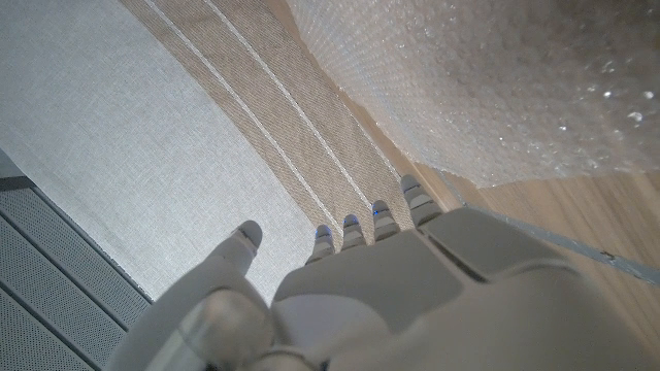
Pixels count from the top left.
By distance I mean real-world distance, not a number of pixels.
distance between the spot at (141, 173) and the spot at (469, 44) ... 79.8 cm
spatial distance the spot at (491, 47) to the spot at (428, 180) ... 33.1 cm
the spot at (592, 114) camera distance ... 11.6 cm
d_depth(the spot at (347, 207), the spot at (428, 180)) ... 21.2 cm
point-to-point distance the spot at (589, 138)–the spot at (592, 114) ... 1.5 cm
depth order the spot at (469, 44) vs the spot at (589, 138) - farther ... the spot at (469, 44)
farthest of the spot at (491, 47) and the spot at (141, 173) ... the spot at (141, 173)
